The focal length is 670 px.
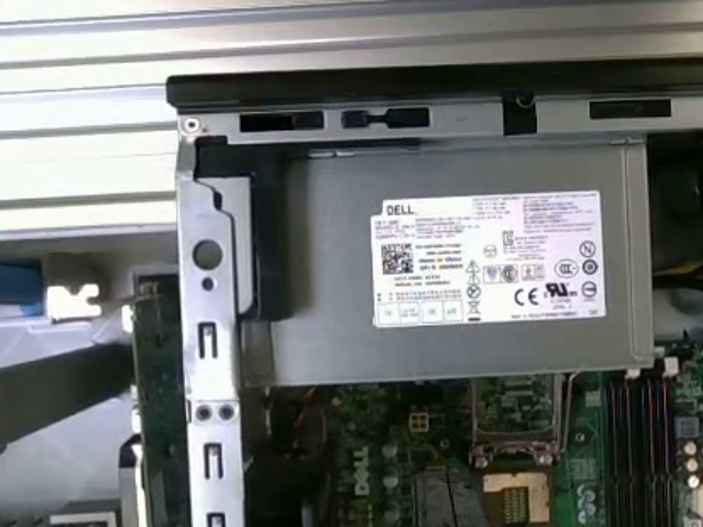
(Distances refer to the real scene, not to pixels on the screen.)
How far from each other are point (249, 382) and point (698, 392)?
0.861 feet

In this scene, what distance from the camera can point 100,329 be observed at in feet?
1.26

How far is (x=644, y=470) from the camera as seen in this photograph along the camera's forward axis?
350 millimetres

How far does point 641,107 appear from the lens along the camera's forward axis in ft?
0.69

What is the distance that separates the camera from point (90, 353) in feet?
1.17

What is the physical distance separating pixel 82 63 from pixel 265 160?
9.00 inches

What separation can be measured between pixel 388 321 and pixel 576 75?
0.327 ft

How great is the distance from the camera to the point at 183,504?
34.3cm

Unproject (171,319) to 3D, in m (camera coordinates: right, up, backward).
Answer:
(-0.089, -0.028, -0.339)

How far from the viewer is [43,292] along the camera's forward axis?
1.146 feet

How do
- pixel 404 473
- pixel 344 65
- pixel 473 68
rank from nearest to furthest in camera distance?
pixel 473 68 < pixel 404 473 < pixel 344 65

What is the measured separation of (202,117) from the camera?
21.9 centimetres

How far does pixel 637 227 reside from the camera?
8.63 inches

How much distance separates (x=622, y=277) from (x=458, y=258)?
2.20 inches

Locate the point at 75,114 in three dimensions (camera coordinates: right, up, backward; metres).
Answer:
(-0.156, 0.084, -0.392)

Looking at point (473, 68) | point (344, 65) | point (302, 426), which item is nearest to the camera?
point (473, 68)

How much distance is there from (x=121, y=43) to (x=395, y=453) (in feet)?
0.91

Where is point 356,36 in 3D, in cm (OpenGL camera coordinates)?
(0.3, 12.7, -38.1)

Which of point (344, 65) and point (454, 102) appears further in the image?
point (344, 65)

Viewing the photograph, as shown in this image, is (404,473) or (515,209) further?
(404,473)

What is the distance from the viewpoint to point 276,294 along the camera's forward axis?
21.8 centimetres

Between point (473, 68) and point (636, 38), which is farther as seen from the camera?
point (636, 38)

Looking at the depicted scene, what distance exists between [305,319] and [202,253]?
0.131 ft
